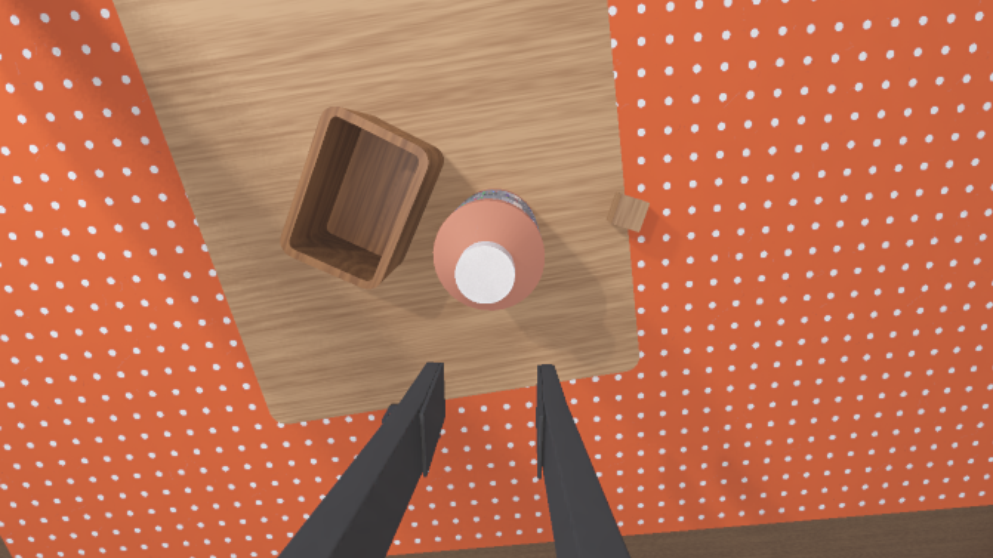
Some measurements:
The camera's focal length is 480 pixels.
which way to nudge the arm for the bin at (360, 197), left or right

From what I can see, left.

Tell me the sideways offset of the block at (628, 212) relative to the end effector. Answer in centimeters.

That's 8.5 cm to the right.

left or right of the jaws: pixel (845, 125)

Right for pixel (845, 125).

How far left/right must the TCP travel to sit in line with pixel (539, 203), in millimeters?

About 21 mm to the right.

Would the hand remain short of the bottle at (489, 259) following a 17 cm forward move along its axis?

no

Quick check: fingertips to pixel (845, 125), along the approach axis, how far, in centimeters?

About 24.6 cm.

